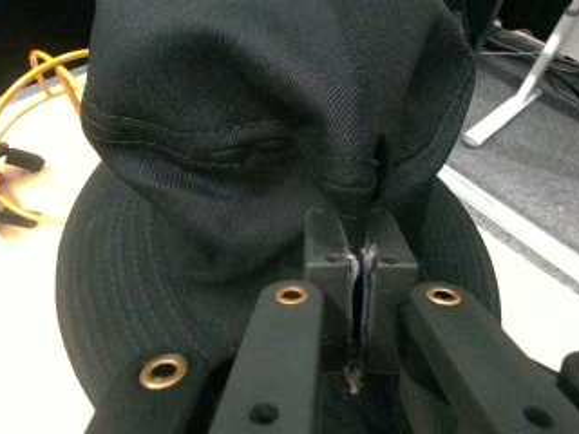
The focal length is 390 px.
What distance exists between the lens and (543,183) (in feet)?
4.422

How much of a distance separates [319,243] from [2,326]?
1.536 feet

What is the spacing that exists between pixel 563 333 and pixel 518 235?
89.7 cm

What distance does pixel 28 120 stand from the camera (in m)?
0.616

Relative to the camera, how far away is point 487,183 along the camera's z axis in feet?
4.404

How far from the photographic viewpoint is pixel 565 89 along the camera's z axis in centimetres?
166.8

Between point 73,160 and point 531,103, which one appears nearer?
point 73,160

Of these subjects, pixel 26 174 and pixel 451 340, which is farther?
pixel 26 174

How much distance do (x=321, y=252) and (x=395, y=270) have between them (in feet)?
0.054

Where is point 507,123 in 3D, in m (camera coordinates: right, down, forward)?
(0.867, -0.371, 1.523)

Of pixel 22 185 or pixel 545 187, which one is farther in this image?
pixel 545 187

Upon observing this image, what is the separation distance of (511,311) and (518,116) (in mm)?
1405

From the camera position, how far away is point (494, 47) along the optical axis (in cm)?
180.8

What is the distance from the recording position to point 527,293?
0.451 meters

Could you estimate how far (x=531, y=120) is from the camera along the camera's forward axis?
154.3 centimetres

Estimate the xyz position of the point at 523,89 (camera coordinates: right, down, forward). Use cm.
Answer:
(92.1, -50.2, 150.0)

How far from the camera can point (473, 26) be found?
1.614 m

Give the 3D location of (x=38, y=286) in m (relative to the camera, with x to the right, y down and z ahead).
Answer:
(-0.282, 0.079, 0.453)

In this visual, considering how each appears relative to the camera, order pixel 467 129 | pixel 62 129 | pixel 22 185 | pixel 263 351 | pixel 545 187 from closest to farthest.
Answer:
pixel 263 351 → pixel 22 185 → pixel 62 129 → pixel 545 187 → pixel 467 129

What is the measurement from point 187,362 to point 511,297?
47.9cm

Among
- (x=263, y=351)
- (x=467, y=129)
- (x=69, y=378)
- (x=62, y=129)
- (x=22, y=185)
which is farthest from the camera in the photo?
(x=467, y=129)

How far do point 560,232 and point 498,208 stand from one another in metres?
0.200

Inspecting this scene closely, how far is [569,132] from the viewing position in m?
1.505
